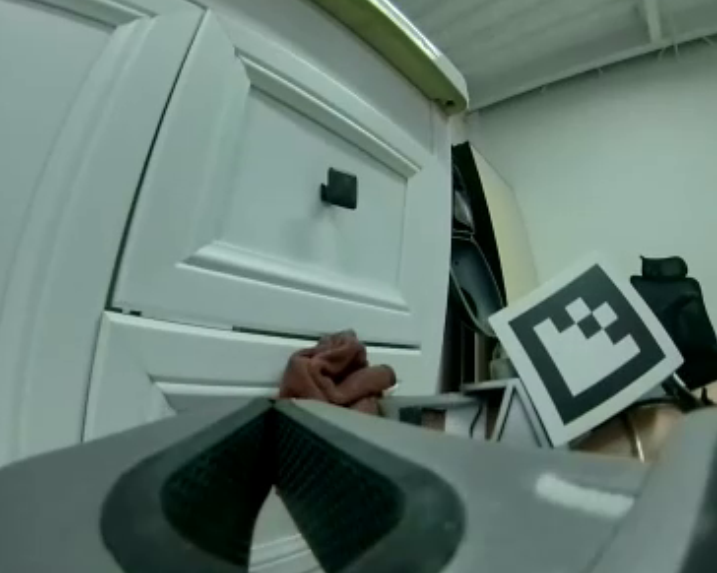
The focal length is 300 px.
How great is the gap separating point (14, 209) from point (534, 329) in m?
0.26

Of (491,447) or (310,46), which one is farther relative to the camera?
(310,46)

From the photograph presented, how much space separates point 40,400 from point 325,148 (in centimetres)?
26.6

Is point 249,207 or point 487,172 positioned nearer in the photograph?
point 249,207

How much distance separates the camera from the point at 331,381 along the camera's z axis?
0.19m

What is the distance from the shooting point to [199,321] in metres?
0.16

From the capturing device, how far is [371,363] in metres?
0.27

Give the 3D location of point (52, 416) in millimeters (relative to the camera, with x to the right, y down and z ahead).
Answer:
(-146, 74, 94)

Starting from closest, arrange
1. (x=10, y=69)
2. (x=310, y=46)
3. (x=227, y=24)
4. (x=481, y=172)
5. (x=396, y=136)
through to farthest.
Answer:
(x=10, y=69)
(x=227, y=24)
(x=310, y=46)
(x=396, y=136)
(x=481, y=172)

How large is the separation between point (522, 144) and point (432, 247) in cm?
287.1

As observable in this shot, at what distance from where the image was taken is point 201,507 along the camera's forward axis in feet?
0.21

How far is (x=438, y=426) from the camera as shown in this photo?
0.16m

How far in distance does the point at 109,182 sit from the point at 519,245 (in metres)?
2.45

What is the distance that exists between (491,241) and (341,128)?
1782mm

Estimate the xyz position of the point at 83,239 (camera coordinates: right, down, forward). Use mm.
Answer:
(-136, -21, 106)

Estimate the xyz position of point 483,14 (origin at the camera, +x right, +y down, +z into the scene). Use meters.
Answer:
(1.180, -2.100, 1.886)

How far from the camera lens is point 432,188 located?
0.35 metres

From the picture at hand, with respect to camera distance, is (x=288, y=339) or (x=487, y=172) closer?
(x=288, y=339)

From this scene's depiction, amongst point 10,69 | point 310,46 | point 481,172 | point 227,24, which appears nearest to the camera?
point 10,69

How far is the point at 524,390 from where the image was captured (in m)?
0.13

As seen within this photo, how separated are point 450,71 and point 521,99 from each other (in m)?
3.02

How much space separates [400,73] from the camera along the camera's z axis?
329 millimetres

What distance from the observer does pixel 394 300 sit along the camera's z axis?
11.70 inches
